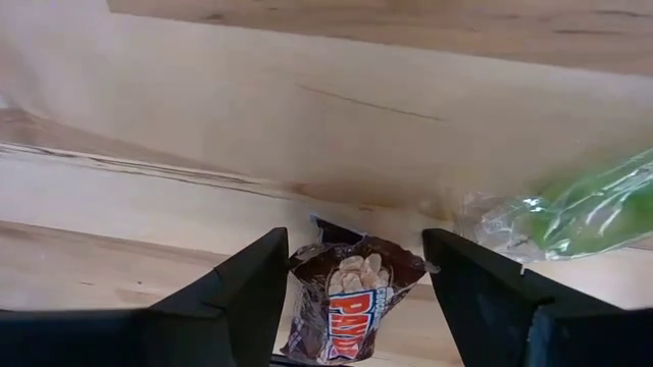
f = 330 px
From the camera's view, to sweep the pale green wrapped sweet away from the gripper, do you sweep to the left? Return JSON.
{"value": "no"}

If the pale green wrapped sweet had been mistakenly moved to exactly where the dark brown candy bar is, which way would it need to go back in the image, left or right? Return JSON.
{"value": "right"}

